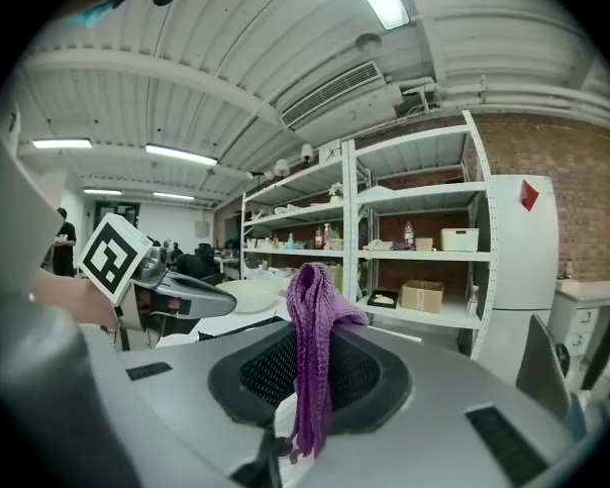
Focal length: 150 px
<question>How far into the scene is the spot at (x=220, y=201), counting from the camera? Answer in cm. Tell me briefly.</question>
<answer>Somewhere near 525 centimetres.</answer>
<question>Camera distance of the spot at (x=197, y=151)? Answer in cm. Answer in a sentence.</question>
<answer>I'd estimate 236 centimetres.</answer>
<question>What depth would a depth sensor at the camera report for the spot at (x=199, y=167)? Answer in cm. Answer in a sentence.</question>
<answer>That's 309 centimetres.</answer>
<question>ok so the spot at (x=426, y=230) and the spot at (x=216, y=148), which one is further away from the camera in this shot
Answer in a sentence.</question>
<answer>The spot at (x=216, y=148) is more distant.</answer>
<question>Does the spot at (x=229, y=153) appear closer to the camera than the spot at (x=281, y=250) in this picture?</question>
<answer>No</answer>
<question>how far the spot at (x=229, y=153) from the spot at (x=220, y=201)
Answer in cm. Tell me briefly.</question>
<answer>307 centimetres</answer>
